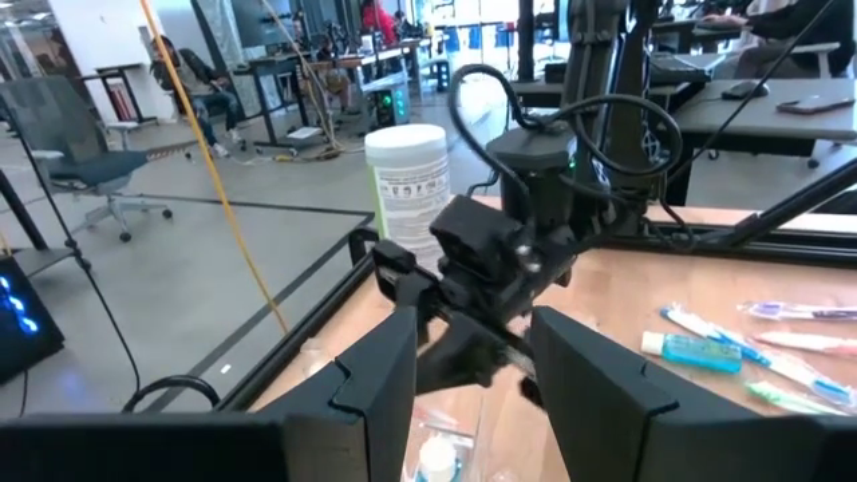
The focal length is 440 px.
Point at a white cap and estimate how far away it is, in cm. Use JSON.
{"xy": [435, 450], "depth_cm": 39.0}
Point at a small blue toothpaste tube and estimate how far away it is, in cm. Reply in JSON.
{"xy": [688, 350], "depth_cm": 44.6}
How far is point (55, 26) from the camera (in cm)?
482.3
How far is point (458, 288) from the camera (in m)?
0.299
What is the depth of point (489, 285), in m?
0.286
